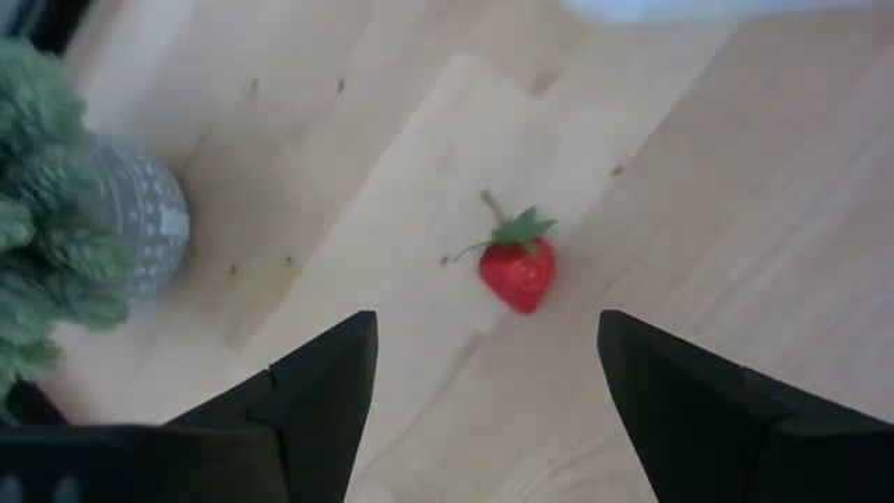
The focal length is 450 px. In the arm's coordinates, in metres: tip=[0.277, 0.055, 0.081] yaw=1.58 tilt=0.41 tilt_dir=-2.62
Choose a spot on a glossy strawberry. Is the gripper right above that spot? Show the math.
Glossy strawberry: pixel (520, 270)
Spot straight below the gripper: (516, 303)
Error right in the image ≈ 0.002 m
Error up in the image ≈ 0.014 m
Image right, in the arm's axes = (cos(yaw), sin(yaw)) = (cos(1.58), sin(1.58)) = (-0.009, 1.000)
Image up, in the arm's axes = (-sin(yaw), cos(yaw)) = (-1.000, -0.009)
Move = error right · image right + error up · image up = 0.002 · (-0.009, 1.000) + 0.014 · (-1.000, -0.009) = (-0.014, 0.002) m
Target = tip + move = (0.277, 0.055) + (-0.014, 0.002) = (0.263, 0.057) m
Distance to move = √((-0.014)² + 0.002²) = 0.014 m
Lined up (within 0.02 m)? 0.014 < 0.02, so yes
